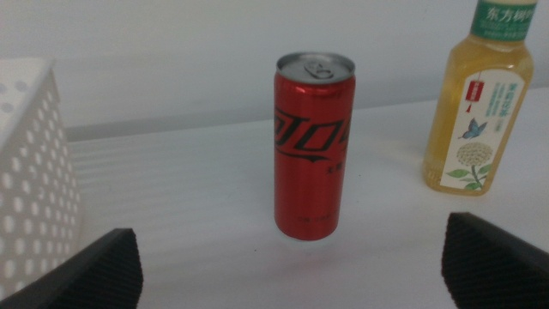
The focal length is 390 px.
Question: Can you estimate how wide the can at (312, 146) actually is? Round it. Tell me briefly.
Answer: Maybe 5 centimetres.

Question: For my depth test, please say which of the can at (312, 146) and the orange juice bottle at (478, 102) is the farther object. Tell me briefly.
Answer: the orange juice bottle

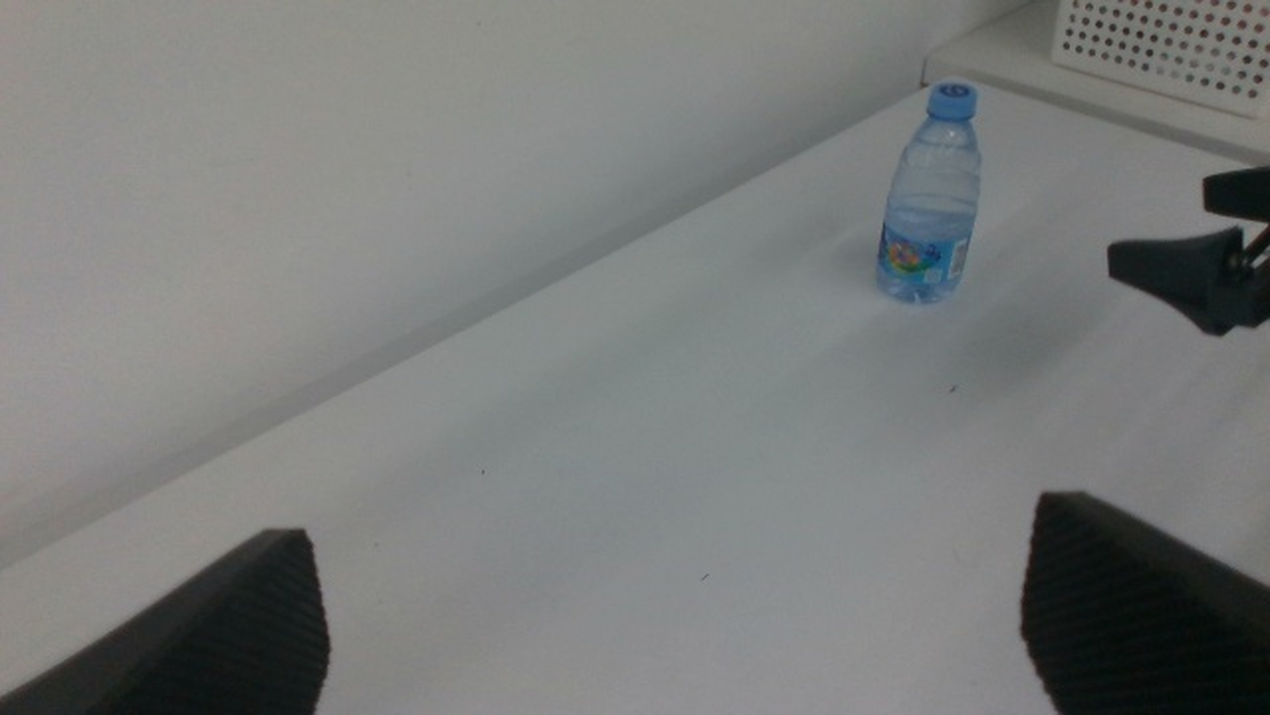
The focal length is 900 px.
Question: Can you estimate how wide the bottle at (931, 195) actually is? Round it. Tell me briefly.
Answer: Maybe 6 centimetres.

